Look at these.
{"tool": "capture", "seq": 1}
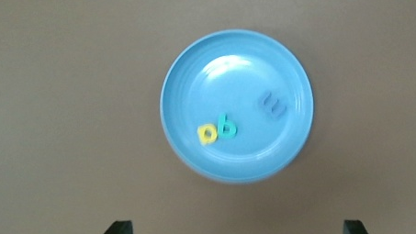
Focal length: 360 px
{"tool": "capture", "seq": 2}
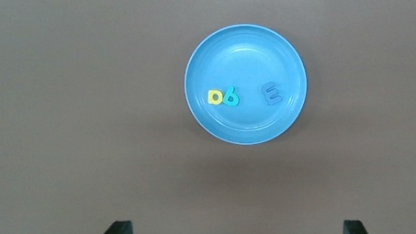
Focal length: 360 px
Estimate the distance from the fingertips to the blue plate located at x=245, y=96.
Approx. 43.7cm
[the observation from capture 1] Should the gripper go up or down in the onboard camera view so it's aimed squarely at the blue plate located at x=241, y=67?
Up
